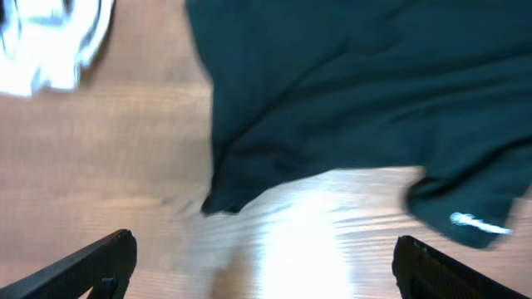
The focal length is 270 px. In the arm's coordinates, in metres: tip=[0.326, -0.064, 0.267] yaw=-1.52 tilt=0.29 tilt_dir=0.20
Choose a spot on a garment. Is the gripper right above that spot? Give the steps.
Garment: pixel (362, 83)
Where the gripper would land: (275, 141)
Gap right in the image ≈ 0.108 m
Gap up in the image ≈ 0.076 m
Image right, in the arm's axes = (cos(yaw), sin(yaw)) = (cos(-1.52), sin(-1.52)) = (0.051, -0.999)
Image up, in the arm's axes = (-sin(yaw), cos(yaw)) = (0.999, 0.051)
Move = gap right × image right + gap up × image up = 0.108 × (0.051, -0.999) + 0.076 × (0.999, 0.051) = (0.081, -0.104) m
New position = tip + move = (0.326, -0.064) + (0.081, -0.104) = (0.407, -0.168) m
Distance to move = √(0.081² + (-0.104)²) = 0.132 m
Lined up (within 0.02 m)? 0.132 ≥ 0.02, so no
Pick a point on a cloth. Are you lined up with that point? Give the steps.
Cloth: pixel (52, 31)
Where the gripper would land: (275, 141)
Gap right in the image ≈ -0.244 m
Gap up in the image ≈ 0.125 m
Image right, in the arm's axes = (cos(yaw), sin(yaw)) = (cos(-1.52), sin(-1.52)) = (0.051, -0.999)
Image up, in the arm's axes = (-sin(yaw), cos(yaw)) = (0.999, 0.051)
Move = gap right × image right + gap up × image up = -0.244 × (0.051, -0.999) + 0.125 × (0.999, 0.051) = (0.112, 0.250) m
New position = tip + move = (0.326, -0.064) + (0.112, 0.250) = (0.438, 0.186) m
Distance to move = √(0.112² + 0.250²) = 0.274 m
Lined up (within 0.02 m)? 0.274 ≥ 0.02, so no
